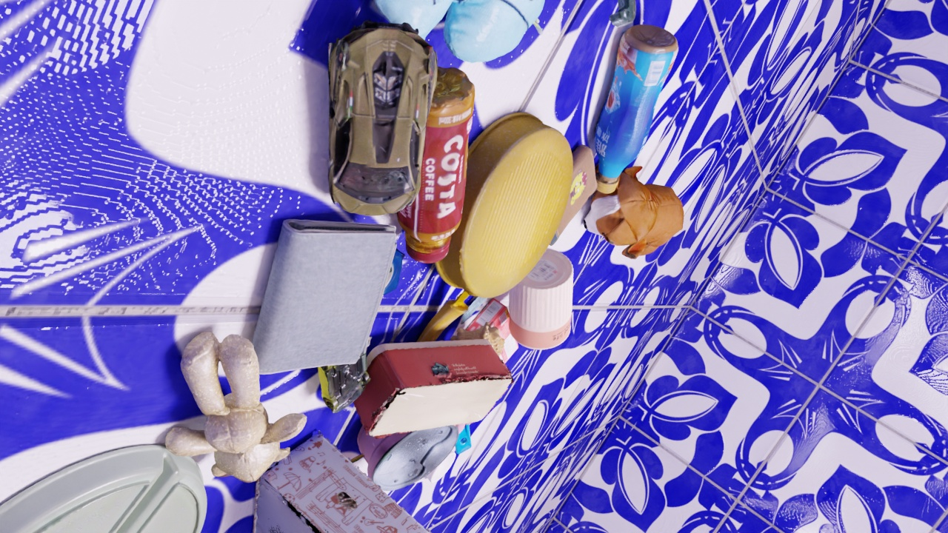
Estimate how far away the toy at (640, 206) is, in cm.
100.7
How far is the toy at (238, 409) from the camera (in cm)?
52.7
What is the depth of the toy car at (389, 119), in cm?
46.6
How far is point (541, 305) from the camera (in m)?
0.836
